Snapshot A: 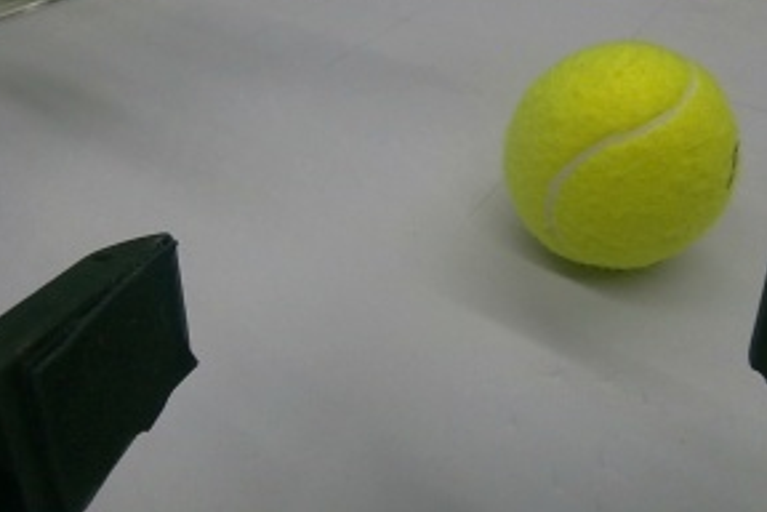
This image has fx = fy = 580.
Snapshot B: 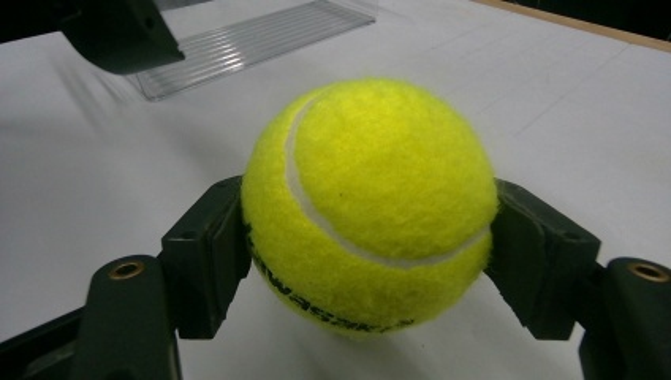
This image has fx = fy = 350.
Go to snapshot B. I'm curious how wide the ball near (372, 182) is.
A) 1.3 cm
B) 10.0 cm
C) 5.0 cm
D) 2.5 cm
C) 5.0 cm

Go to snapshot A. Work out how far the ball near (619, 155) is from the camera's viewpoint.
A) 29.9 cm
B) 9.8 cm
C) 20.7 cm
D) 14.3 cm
D) 14.3 cm

